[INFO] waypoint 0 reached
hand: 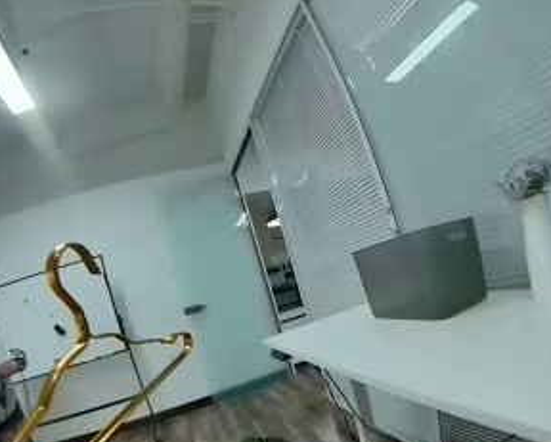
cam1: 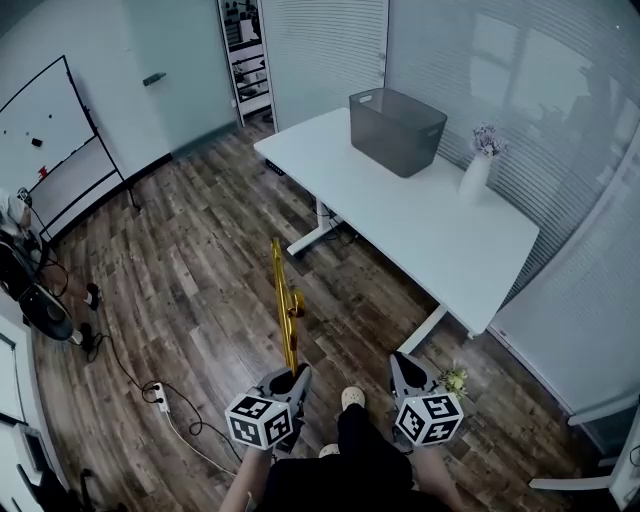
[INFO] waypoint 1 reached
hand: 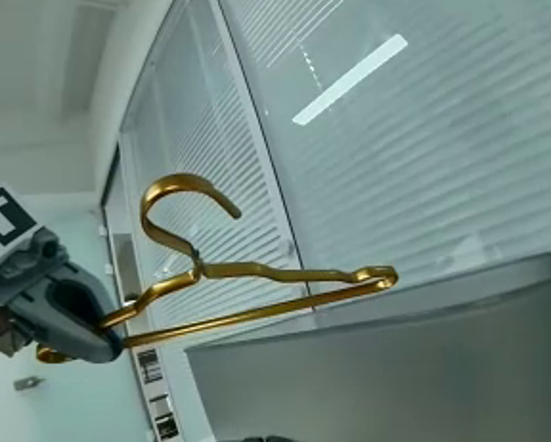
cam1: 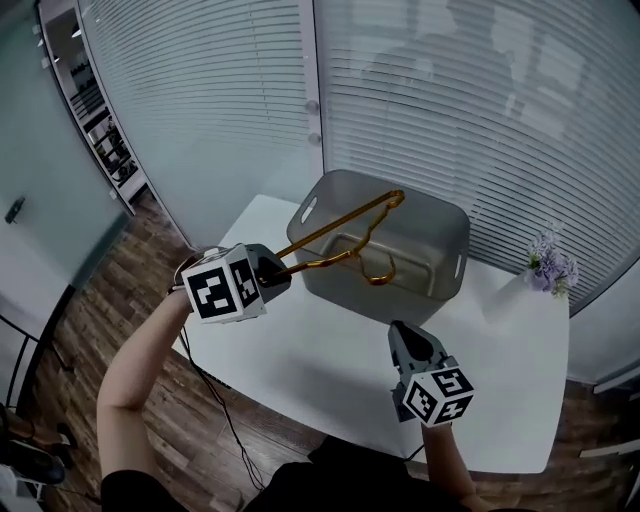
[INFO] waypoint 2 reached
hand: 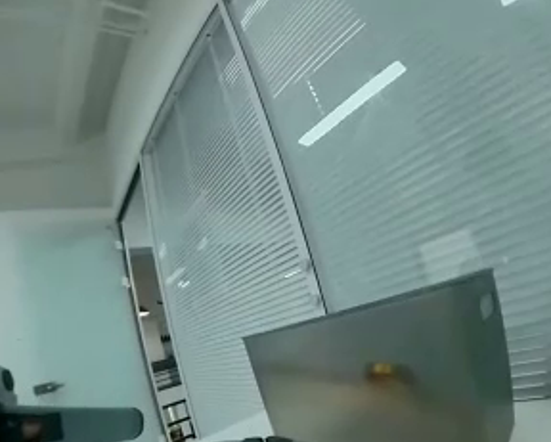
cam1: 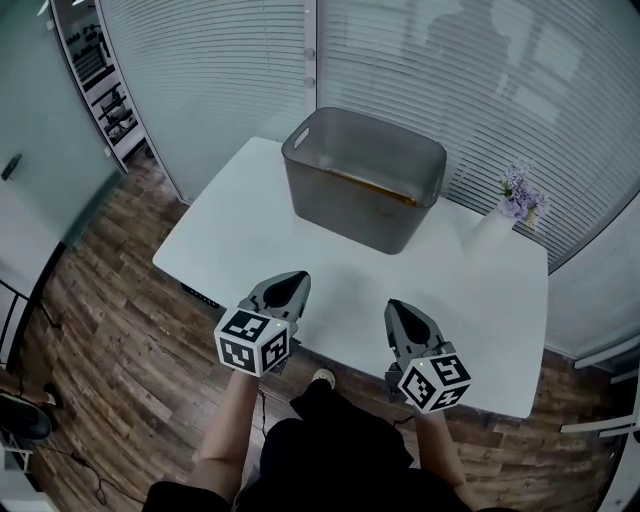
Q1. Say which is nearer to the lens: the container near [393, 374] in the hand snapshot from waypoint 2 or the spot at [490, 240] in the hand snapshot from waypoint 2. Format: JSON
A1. {"answer": "container near [393, 374] in the hand snapshot from waypoint 2"}

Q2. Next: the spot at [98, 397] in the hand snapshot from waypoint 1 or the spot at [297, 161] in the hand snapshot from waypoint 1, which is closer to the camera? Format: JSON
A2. {"answer": "spot at [297, 161] in the hand snapshot from waypoint 1"}

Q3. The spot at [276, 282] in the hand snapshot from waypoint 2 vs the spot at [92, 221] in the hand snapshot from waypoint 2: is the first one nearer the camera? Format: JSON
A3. {"answer": true}

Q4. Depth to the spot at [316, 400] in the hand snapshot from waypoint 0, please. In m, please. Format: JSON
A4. {"answer_m": 2.02}

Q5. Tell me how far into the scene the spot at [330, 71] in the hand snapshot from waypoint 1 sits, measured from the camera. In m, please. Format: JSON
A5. {"answer_m": 0.56}

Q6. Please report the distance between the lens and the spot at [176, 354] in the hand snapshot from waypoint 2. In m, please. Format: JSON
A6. {"answer_m": 1.47}

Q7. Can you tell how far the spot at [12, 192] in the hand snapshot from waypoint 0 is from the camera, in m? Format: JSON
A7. {"answer_m": 2.64}

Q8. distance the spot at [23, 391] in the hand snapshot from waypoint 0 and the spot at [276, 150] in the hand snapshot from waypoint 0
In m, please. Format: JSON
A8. {"answer_m": 3.12}

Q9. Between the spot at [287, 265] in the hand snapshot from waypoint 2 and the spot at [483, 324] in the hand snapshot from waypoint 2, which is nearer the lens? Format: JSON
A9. {"answer": "spot at [483, 324] in the hand snapshot from waypoint 2"}

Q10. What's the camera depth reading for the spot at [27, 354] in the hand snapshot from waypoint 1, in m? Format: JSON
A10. {"answer_m": 1.52}

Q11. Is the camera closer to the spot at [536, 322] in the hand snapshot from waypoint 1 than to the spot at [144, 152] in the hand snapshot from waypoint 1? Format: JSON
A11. {"answer": true}

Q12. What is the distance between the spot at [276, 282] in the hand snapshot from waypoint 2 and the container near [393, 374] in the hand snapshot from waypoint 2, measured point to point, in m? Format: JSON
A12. {"answer_m": 0.64}

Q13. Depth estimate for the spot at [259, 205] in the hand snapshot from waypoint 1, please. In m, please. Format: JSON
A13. {"answer_m": 0.71}

